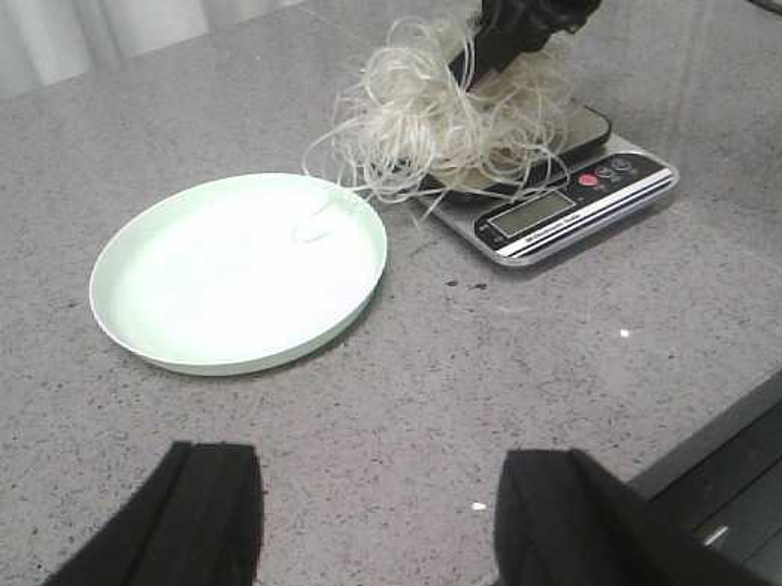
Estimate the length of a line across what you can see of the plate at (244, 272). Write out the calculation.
Physical span ≈ 17.8 cm
Edge pixels: (92, 311), (385, 238)
Span in pixels = sqrt((385 - 92)^2 + (311 - 238)^2) = 302 px
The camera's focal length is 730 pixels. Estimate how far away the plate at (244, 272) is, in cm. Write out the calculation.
Distance from the camera = focal length * physical span / span in pixels = 730 * 17.8 / 302 = 43.0 cm
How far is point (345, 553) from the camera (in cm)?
32.6
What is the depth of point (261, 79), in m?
0.677
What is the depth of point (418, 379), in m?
0.395
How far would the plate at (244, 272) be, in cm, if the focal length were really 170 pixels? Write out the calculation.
Distance from the camera = focal length * physical span / span in pixels = 170 * 17.8 / 302 = 10.0 cm
